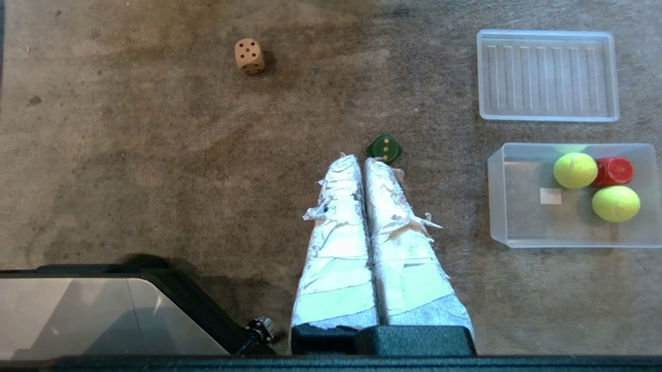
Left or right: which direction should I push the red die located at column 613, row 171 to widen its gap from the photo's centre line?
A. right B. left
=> A.
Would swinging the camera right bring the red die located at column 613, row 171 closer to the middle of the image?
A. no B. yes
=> B.
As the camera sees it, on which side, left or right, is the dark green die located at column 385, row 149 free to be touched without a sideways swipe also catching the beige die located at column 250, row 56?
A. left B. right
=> B.
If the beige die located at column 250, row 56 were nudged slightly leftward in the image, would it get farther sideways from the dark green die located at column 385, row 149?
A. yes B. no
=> A.
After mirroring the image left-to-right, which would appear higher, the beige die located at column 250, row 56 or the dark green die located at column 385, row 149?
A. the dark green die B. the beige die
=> B.
